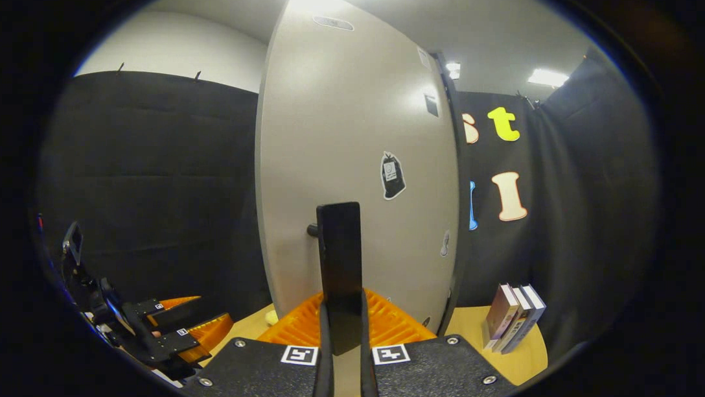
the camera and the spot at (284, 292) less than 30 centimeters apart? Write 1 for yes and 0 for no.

1

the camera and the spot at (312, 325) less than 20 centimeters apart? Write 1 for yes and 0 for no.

1

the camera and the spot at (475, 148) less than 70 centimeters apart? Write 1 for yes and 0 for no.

0

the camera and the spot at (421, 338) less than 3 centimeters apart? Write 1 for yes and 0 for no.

0

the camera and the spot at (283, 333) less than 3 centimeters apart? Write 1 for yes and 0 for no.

0

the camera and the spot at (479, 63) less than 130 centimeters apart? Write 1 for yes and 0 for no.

0

